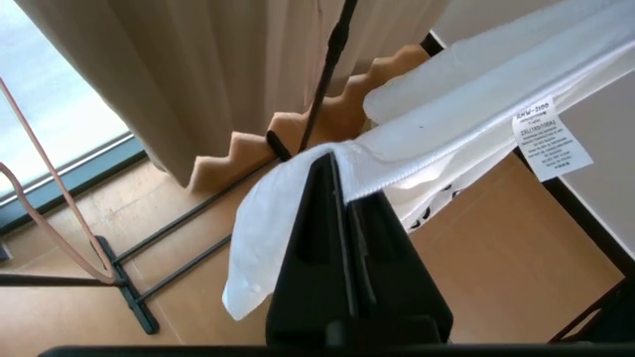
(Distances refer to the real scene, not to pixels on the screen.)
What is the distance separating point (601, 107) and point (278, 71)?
3.998 feet

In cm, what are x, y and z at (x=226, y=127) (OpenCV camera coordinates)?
(-32.8, -18.5, 118.9)

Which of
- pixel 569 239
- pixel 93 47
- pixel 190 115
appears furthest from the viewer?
pixel 569 239

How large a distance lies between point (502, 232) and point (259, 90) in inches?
47.36

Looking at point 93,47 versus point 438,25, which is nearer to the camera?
point 93,47

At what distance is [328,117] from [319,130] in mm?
78

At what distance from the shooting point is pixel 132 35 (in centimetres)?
63.0

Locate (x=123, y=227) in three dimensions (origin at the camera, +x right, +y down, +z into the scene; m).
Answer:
(-0.705, 0.182, 1.178)

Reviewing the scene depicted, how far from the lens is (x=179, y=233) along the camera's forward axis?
1.21 meters

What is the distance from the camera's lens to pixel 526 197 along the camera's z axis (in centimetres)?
151.3

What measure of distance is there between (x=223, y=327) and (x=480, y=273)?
3.421ft

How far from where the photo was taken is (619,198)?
1.34 m

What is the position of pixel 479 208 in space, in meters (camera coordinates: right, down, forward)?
(0.734, 0.139, 1.458)

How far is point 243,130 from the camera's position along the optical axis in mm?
1290

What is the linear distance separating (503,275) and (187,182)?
134.5cm

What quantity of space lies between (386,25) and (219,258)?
3.515 feet

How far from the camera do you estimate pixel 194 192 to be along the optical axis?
1260mm

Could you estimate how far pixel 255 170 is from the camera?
1.32 metres

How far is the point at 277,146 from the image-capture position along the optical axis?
1351 millimetres

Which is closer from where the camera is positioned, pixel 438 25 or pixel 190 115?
pixel 190 115

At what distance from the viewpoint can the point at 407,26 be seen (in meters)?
1.36

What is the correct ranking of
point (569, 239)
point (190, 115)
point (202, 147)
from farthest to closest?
point (569, 239) > point (202, 147) > point (190, 115)

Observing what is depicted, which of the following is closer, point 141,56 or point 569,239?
point 141,56
